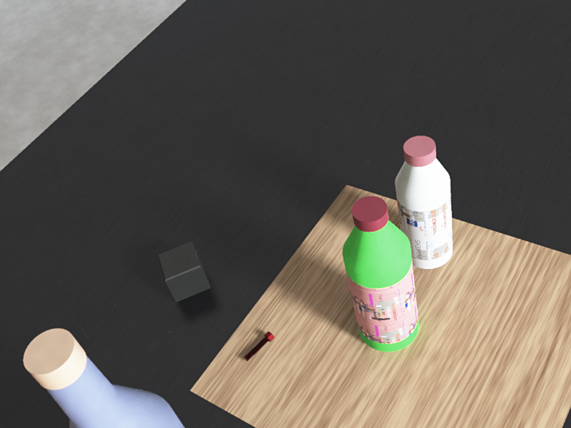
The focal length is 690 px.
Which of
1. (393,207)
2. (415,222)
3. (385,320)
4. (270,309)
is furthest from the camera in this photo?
(393,207)

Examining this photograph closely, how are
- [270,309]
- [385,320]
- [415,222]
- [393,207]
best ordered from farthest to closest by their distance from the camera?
[393,207] > [270,309] > [415,222] > [385,320]

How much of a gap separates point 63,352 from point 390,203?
0.511 meters

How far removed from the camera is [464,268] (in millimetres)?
738

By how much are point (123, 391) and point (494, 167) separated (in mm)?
552

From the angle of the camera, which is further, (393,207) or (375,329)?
(393,207)

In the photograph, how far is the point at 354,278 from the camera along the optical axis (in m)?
0.618

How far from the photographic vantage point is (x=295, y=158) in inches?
35.93

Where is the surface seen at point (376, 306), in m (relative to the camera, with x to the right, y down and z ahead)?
(0.083, 0.085, 0.633)

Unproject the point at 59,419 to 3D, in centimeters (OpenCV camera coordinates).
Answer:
(-23.3, 21.2, 71.1)

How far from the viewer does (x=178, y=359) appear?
2.403ft

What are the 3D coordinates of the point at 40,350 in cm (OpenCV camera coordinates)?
(-13.9, 7.7, 39.0)

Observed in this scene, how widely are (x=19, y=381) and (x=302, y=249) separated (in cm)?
34.5

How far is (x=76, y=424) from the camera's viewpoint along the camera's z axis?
1.386ft

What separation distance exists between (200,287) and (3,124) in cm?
216.4

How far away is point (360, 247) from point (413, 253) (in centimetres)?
15.9

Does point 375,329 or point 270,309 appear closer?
point 375,329

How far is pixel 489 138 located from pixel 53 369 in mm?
645

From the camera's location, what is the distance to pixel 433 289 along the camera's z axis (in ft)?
2.387

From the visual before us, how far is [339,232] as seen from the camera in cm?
80.8

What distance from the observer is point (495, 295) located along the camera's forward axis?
2.320 feet

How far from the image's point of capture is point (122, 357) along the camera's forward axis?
74.9cm

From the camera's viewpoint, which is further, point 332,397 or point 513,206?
point 513,206
